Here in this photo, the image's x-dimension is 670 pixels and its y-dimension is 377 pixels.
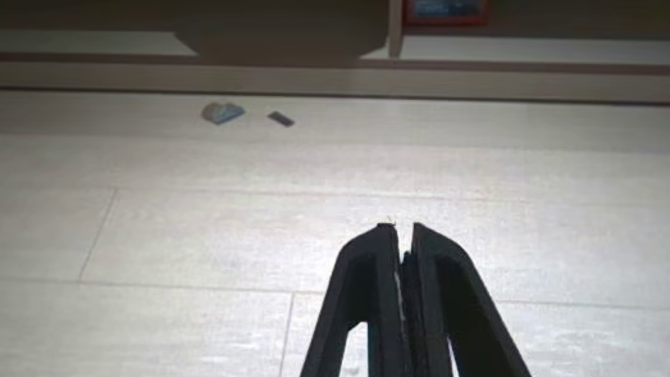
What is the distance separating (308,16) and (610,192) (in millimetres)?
584

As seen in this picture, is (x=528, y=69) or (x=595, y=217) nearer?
(x=595, y=217)

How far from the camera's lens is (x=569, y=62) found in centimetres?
132.0

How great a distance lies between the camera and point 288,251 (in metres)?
1.104

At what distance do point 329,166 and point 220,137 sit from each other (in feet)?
0.609

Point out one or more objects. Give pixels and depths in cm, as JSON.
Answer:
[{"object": "shoe shelf", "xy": [632, 54], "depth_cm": 133.3}]

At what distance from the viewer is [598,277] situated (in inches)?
41.71

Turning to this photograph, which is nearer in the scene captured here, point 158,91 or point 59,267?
point 59,267

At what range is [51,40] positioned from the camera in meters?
1.411

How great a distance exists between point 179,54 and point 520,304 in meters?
0.689

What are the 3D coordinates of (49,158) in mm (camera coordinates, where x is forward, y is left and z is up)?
(1276, 431, 44)

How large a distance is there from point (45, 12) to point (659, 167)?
1042 millimetres

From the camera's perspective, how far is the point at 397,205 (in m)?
1.158

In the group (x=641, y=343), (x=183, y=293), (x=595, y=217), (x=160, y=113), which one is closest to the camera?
(x=641, y=343)

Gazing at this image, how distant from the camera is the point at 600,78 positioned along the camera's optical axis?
4.354ft

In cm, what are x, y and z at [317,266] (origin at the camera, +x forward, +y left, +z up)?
(107.4, 2.1, -10.1)

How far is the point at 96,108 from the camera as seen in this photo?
1.380 metres

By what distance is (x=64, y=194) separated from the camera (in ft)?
3.969
